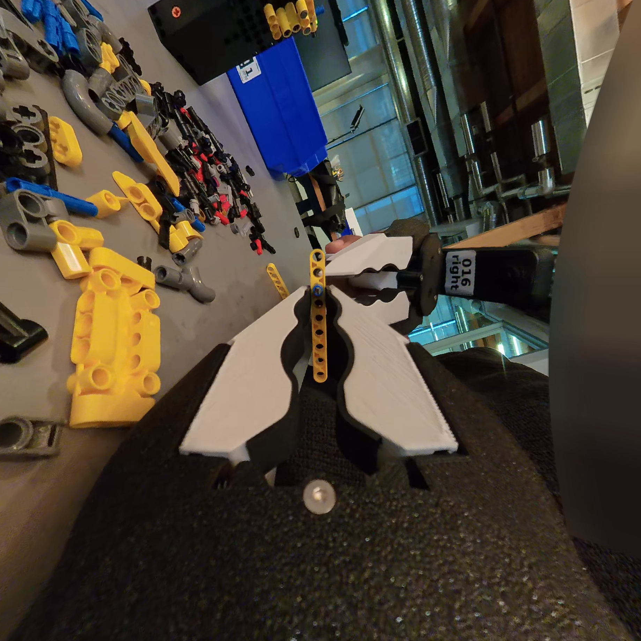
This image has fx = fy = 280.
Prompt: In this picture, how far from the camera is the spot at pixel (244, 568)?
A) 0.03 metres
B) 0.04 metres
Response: B

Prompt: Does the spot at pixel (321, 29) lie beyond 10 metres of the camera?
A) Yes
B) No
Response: B

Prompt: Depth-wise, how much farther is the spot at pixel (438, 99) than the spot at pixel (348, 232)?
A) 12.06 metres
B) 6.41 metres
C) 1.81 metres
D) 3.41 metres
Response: C

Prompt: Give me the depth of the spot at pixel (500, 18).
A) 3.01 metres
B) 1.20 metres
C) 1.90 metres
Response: A

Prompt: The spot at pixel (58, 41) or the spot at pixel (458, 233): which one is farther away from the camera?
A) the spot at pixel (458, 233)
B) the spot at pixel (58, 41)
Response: A

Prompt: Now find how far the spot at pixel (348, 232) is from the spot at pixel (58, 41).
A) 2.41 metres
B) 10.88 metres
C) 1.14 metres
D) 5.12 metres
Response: A

